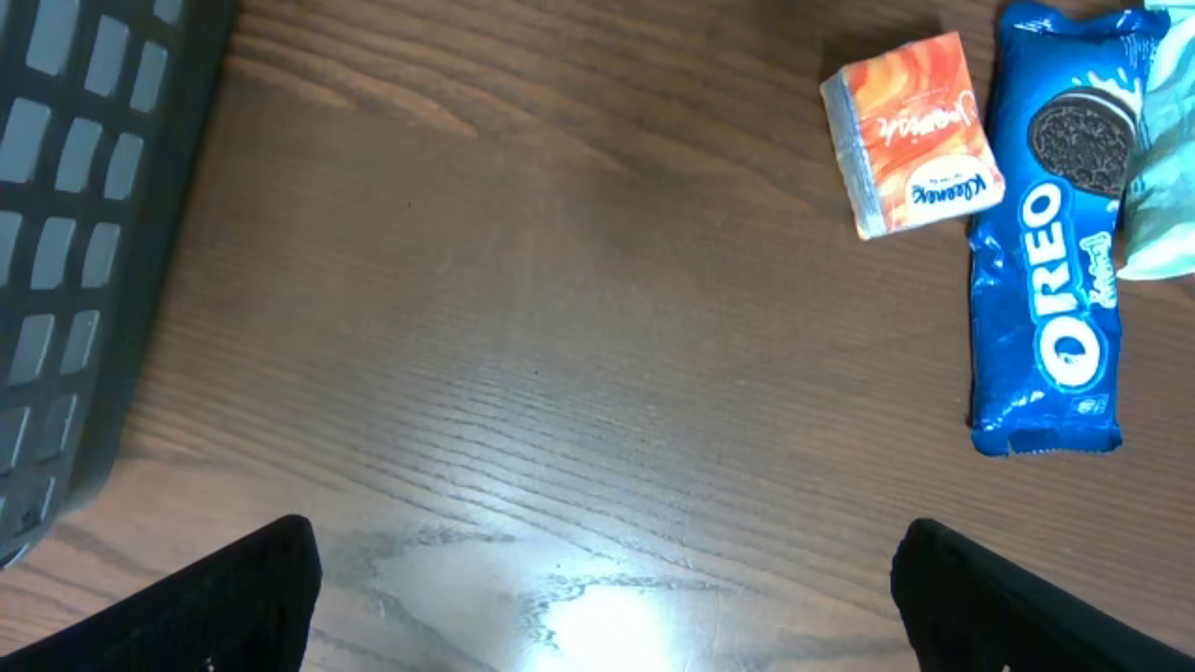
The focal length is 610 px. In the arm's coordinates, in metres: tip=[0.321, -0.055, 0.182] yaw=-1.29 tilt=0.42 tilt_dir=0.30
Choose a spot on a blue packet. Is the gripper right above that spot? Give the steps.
Blue packet: pixel (1072, 64)
Spot straight below the gripper: (603, 393)
Error right in the image: about 0.190 m
Error up in the image: about 0.143 m
Image right, in the arm's axes = (cos(yaw), sin(yaw)) = (cos(-1.29), sin(-1.29)) = (0.277, -0.961)
Image up, in the arm's axes = (-sin(yaw), cos(yaw)) = (0.961, 0.277)
Move = error right * image right + error up * image up = 0.190 * (0.277, -0.961) + 0.143 * (0.961, 0.277) = (0.190, -0.143) m
Goal = tip + move = (0.321, -0.055) + (0.190, -0.143) = (0.511, -0.198) m
Length of the move = sqrt(0.190^2 + (-0.143)^2) = 0.238 m
Lined up (within 0.02 m)? 0.238 >= 0.02, so no
